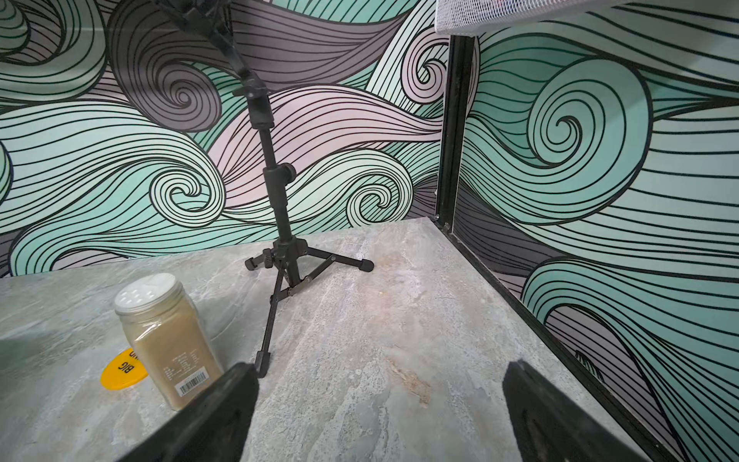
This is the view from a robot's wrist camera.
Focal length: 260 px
Prompt: What is the distance between the camera and point [669, 232]? Roughly is fine.
Response: 0.21 metres from the camera.

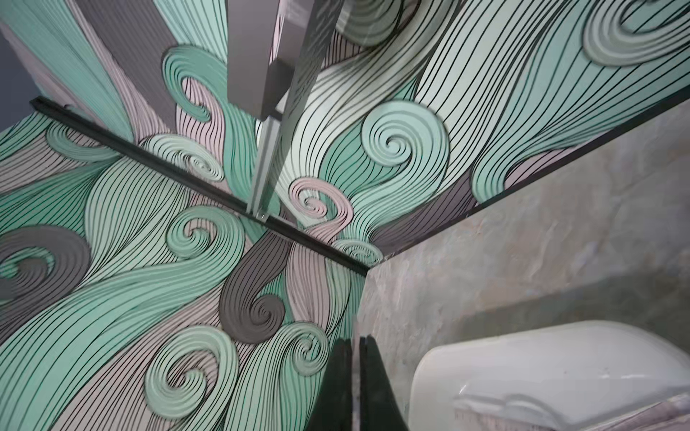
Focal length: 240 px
Prompt: What is the distance between the camera and point [393, 356]? Roughly is fine.
Response: 0.44 metres from the camera.

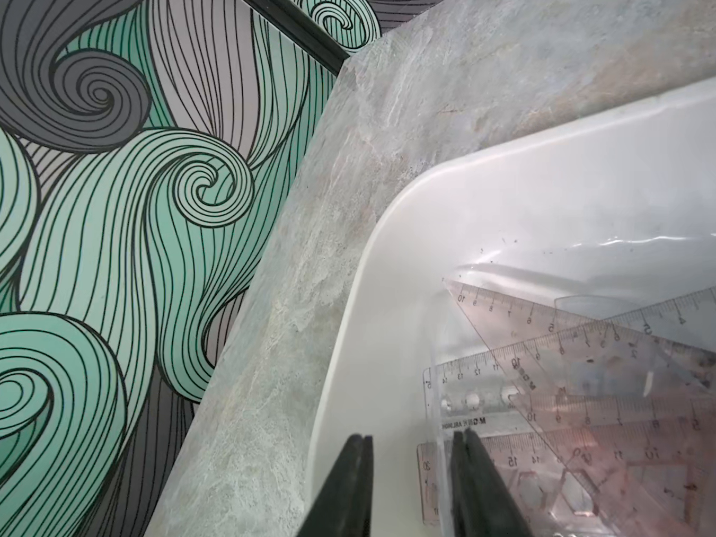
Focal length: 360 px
Prompt: What is the distance between the camera and point [246, 535]? Roughly is fine.
Response: 0.32 metres from the camera.

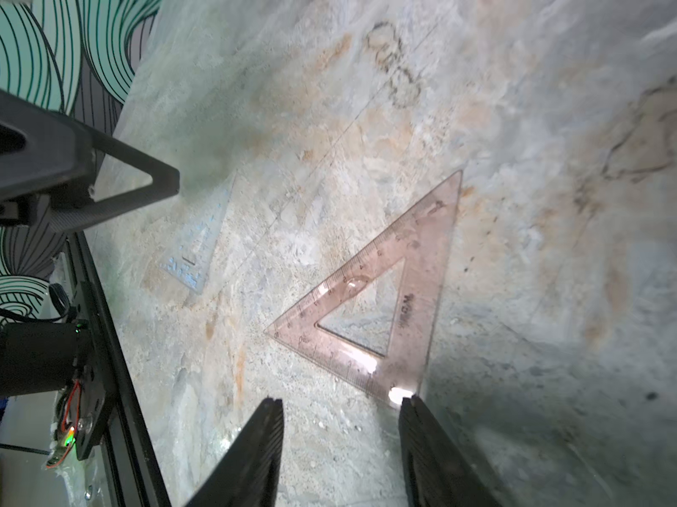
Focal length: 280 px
Prompt: What is the distance between the camera and point [96, 473]? Roughly is fine.
Response: 0.24 metres from the camera.

